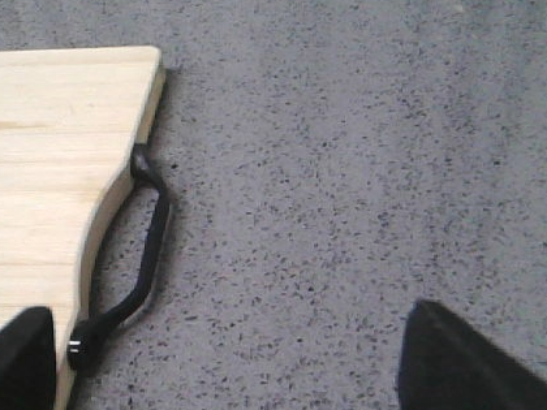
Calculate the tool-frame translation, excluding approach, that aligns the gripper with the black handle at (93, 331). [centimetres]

left 5.0 centimetres and down 6.0 centimetres

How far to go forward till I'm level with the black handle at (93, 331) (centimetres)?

9.4 centimetres

